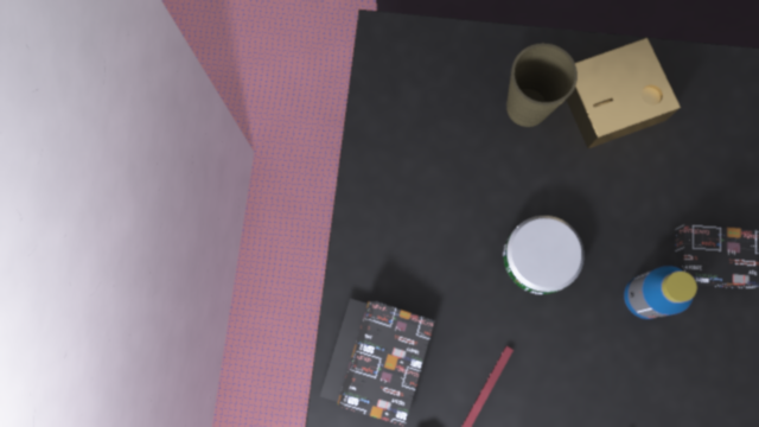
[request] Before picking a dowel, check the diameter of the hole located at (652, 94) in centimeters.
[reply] 2.4
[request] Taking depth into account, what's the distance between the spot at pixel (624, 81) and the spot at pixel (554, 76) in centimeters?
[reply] 8.2
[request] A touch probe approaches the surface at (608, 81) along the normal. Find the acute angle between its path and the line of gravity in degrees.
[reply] 0
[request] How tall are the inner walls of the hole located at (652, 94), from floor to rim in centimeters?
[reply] 0.8
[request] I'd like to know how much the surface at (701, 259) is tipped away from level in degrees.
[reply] 0
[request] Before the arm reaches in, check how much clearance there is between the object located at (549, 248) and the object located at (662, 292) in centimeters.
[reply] 5.9
